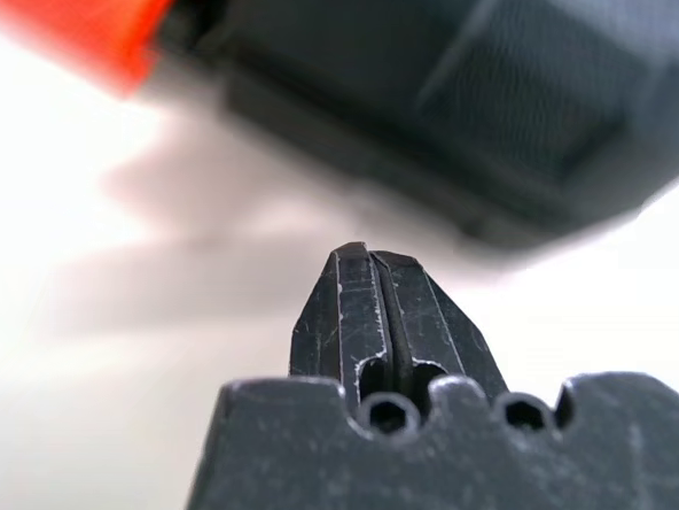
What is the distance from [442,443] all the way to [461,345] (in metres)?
0.020

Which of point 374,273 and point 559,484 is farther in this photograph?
point 374,273

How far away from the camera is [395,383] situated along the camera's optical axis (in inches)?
2.51

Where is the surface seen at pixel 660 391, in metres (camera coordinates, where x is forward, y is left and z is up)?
(0.053, -0.038, -0.016)

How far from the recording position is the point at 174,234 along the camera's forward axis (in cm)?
11.2

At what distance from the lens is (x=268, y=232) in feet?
0.383

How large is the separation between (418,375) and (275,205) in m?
0.070

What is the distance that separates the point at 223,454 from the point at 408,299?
37 millimetres

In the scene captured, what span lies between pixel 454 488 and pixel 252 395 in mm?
24

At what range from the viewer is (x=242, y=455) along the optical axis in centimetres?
4.6

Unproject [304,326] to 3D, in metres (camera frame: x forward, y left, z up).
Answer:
(0.070, 0.005, -0.011)

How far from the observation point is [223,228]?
0.378 ft

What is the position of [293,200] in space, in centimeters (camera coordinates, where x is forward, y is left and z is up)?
(12.0, 1.2, 1.5)

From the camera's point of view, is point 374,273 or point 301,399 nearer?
point 301,399

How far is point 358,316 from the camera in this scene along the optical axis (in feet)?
0.223

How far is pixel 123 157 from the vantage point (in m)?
0.115

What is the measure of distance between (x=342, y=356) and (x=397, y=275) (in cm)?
2.0

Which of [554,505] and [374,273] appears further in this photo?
[374,273]

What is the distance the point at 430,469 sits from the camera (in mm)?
46

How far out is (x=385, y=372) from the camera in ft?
0.207
